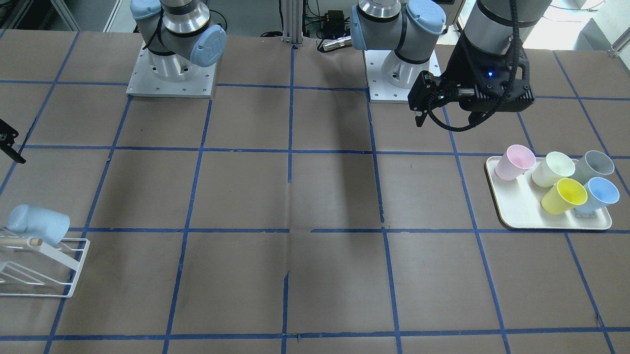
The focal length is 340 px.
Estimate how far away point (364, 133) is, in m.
1.014
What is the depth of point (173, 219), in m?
0.857
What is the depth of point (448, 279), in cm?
81.2
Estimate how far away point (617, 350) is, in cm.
74.9
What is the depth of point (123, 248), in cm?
81.1
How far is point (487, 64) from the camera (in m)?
0.428
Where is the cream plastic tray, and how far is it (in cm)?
(518, 201), 92.1 cm
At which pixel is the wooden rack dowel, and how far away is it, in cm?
(30, 242), 63.3 cm
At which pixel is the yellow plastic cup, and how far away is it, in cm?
(568, 193), 88.7 cm
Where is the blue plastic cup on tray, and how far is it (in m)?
(601, 192), 0.890 m
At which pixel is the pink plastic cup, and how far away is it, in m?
(517, 159), 0.940 m
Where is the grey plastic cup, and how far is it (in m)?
(595, 163), 0.927 m
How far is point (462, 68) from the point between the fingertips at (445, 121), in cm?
13.9
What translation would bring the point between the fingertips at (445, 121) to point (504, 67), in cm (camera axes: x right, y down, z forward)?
0.8, -3.7, -16.7
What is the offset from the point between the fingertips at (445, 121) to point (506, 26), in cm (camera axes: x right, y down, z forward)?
-0.6, -7.4, -19.5
